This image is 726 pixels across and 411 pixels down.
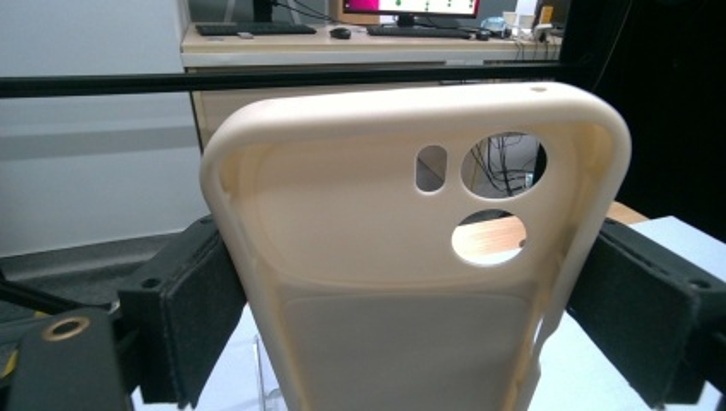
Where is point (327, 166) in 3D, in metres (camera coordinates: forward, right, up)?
(0.070, -0.007, 0.007)

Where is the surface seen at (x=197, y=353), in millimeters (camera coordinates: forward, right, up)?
(71, -32, -28)

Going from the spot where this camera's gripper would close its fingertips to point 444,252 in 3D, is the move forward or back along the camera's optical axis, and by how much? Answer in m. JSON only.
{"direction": "back", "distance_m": 0.032}

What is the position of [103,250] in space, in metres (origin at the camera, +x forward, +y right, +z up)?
(1.349, -0.954, -0.166)

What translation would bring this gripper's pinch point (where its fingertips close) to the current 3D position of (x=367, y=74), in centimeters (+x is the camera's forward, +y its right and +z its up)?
(94.9, -0.1, 38.2)

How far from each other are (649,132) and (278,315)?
1617 millimetres

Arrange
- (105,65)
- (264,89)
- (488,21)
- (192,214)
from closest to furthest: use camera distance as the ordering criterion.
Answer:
1. (105,65)
2. (264,89)
3. (192,214)
4. (488,21)

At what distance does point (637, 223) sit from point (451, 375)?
66.9 cm

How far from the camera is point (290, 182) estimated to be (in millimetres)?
72

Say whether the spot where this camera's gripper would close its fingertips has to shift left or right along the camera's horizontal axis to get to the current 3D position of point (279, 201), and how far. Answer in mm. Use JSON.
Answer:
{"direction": "left", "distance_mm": 26}

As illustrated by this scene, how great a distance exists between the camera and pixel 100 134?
1.18m

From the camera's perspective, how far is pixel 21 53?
98.0cm

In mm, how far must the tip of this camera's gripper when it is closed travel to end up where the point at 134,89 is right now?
997

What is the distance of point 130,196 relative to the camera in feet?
4.26

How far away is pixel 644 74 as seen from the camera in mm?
1284

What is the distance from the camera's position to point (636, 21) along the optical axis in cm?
122.4

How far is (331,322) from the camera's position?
90mm

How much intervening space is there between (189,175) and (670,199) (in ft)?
5.51

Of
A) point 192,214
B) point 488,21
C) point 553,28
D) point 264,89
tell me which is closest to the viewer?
point 264,89

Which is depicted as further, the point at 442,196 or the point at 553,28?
the point at 553,28

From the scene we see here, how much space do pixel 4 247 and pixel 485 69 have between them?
169.4cm

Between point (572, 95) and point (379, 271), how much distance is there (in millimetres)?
51

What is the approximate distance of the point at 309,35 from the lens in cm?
144.7

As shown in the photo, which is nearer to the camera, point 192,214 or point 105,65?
point 105,65

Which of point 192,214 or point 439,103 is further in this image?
point 192,214

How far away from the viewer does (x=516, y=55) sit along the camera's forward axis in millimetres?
1533

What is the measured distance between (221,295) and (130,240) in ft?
5.12
